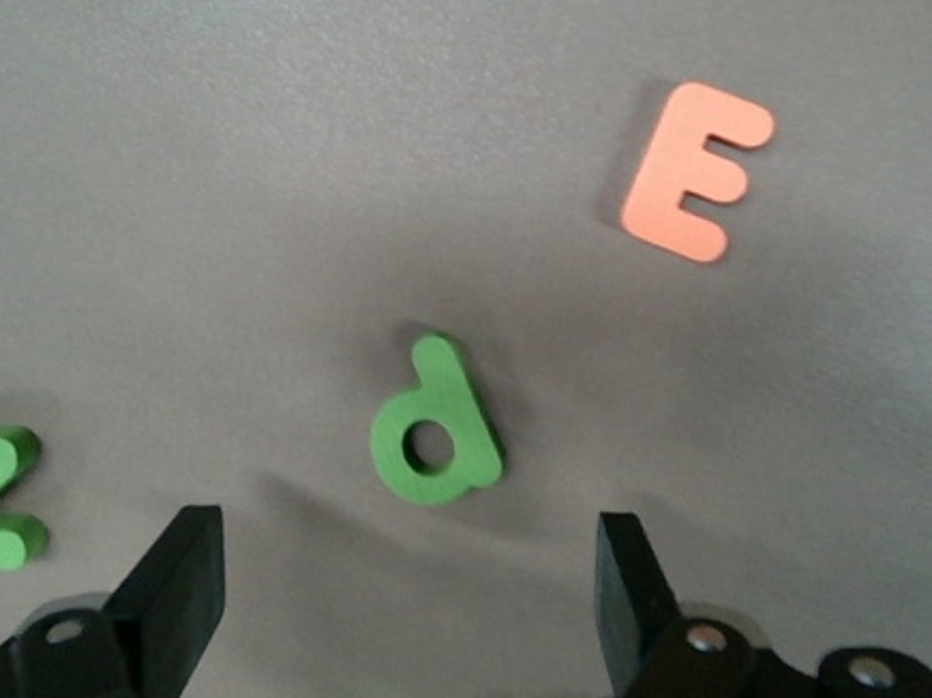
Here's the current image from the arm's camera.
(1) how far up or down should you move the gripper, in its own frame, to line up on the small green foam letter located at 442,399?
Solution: up by 3.3 cm
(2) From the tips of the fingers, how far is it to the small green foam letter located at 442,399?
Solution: roughly 3.4 cm
